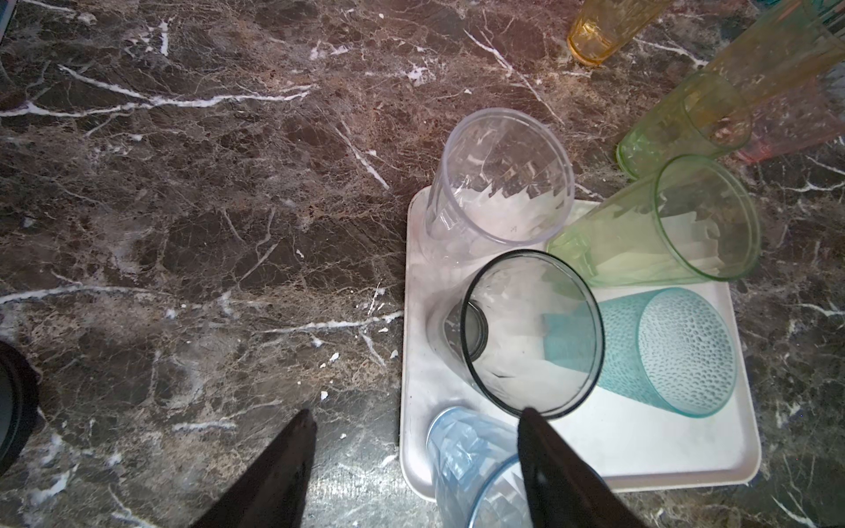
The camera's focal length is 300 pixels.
whats the distance to the tray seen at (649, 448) from the gripper fingers
a. 197 mm
b. 343 mm
b
